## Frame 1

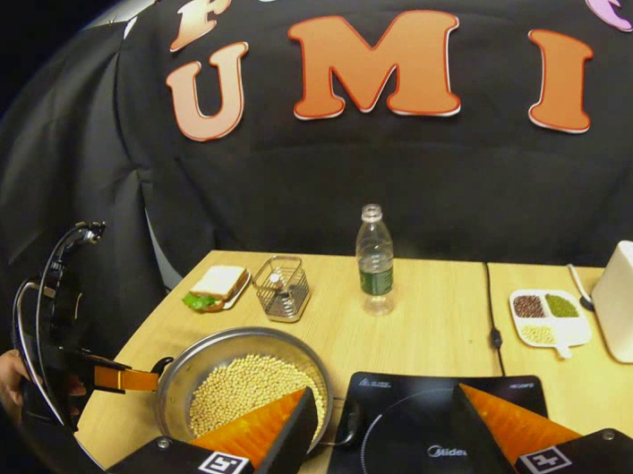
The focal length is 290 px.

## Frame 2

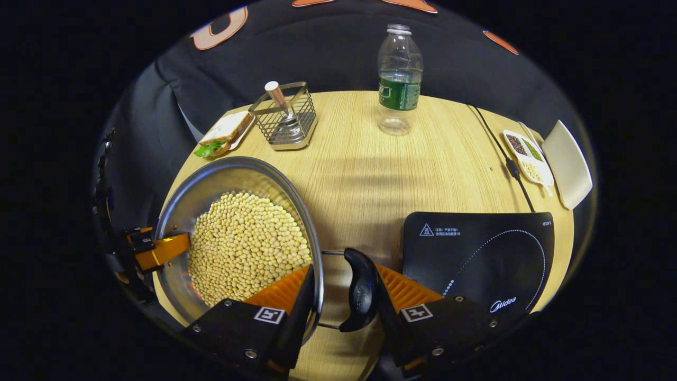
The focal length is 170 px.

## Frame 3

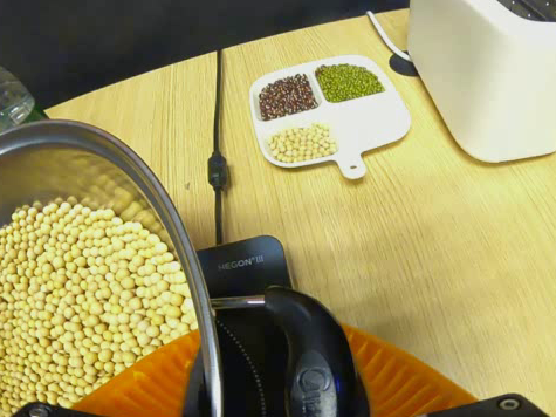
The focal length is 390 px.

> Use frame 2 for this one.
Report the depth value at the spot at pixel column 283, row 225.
19.3 centimetres from the camera.
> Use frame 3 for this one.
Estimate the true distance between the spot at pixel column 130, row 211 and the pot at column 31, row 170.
~7.3 centimetres
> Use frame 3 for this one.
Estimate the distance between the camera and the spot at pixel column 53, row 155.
17.6 centimetres or so.
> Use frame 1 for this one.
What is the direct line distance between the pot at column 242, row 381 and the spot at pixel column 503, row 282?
57.5 centimetres
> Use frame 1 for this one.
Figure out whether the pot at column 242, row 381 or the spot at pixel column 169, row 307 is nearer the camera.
I'd say the pot at column 242, row 381.
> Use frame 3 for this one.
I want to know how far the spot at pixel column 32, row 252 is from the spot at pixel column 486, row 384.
They're about 30.0 centimetres apart.
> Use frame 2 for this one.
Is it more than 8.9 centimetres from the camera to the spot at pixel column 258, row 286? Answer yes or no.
yes
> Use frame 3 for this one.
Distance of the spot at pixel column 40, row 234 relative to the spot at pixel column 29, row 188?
Roughly 3.4 centimetres.
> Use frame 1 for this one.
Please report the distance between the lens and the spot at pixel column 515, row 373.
The spot at pixel column 515, row 373 sits about 31.9 centimetres away.
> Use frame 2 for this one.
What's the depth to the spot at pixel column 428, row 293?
Approximately 8.1 centimetres.
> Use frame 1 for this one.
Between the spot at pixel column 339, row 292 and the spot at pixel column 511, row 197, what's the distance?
It's about 42.8 centimetres.
